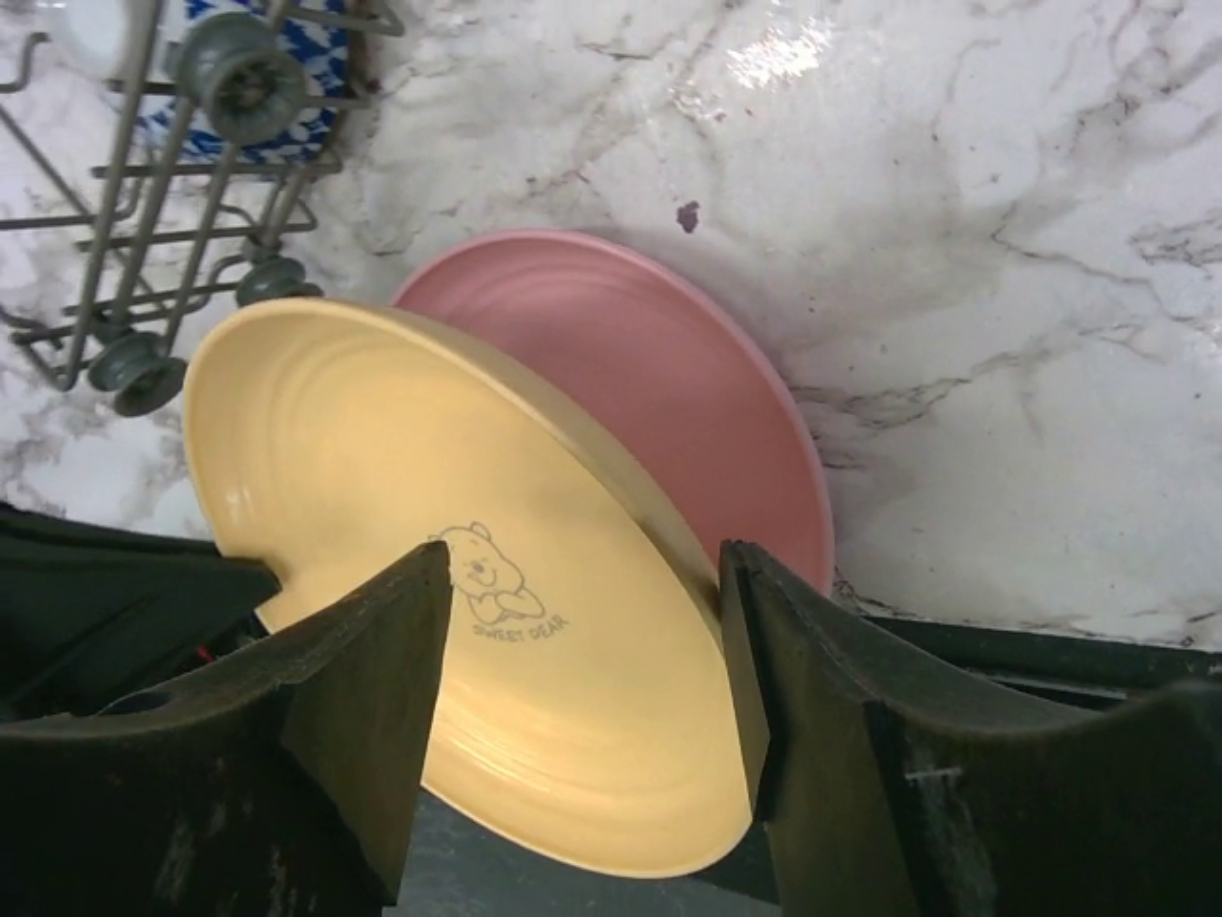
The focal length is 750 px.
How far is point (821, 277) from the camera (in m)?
0.224
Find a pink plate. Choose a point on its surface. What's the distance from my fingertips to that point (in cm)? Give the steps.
Where the fingertips would meet: pixel (587, 562), depth ≈ 14.9 cm
Pink plate: pixel (579, 306), depth ≈ 25.7 cm
Ahead = object depth − fingertip depth = 25.7 − 14.9 = 10.8 cm
Right of the fingertips ≈ -0.7 cm
Down from the fingertips ≈ -7.3 cm
Total distance = √(ahead² + right² + down²) = √(10.8² + (-0.7)² + (-7.3)²) = 13.1 cm
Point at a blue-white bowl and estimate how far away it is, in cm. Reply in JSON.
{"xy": [316, 46], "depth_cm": 25.4}
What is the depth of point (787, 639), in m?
0.097
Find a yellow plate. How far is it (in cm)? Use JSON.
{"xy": [358, 434], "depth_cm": 22.3}
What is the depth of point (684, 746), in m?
0.210
